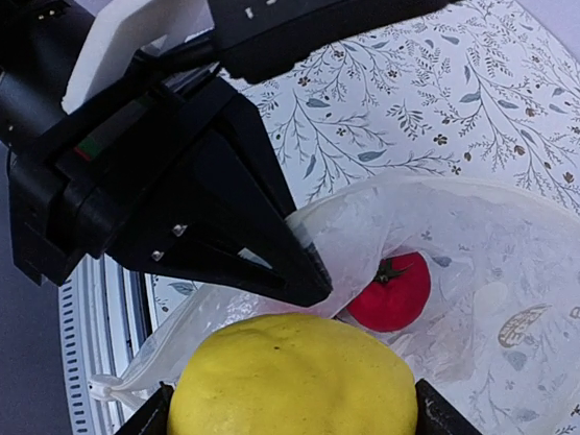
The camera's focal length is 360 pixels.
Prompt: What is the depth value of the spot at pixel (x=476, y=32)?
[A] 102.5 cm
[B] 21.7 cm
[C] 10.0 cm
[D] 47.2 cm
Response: D

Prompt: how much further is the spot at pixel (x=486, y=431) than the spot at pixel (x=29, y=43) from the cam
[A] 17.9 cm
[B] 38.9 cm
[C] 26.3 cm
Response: A

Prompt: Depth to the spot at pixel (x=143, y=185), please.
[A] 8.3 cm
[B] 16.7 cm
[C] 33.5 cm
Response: A

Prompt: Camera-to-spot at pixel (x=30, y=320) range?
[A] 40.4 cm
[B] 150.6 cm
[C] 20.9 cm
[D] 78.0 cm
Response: A

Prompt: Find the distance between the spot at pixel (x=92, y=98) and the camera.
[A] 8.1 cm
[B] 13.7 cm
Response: A

